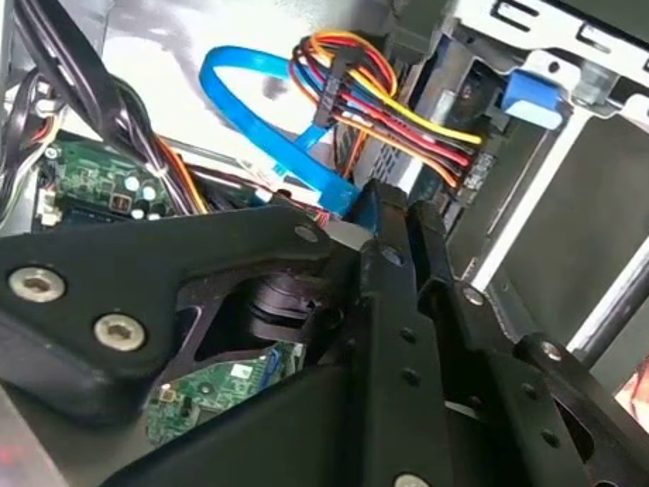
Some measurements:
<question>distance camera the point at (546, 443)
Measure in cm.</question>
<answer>7.9</answer>
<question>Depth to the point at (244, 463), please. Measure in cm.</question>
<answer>6.5</answer>
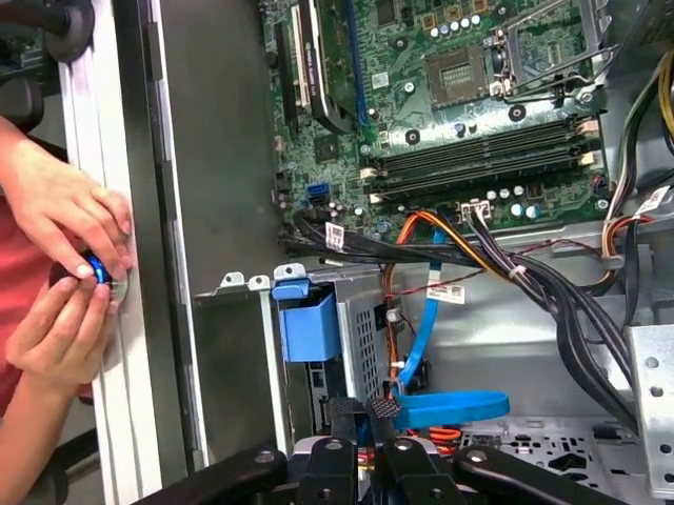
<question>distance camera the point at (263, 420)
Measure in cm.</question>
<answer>29.7</answer>
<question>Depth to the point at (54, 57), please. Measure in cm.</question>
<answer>50.0</answer>
